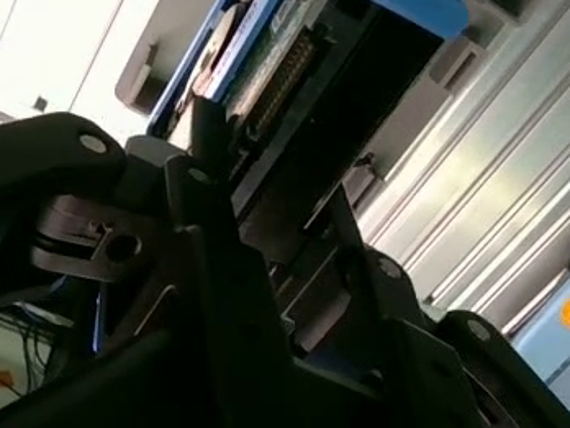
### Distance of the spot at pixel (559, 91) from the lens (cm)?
~48.3 cm

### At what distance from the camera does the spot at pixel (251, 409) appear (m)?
~0.073 m

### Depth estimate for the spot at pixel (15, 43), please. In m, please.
~0.429 m

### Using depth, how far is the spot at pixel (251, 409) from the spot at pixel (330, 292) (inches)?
~2.3 in

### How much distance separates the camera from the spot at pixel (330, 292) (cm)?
~13.0 cm

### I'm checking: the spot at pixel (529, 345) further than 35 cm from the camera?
Yes

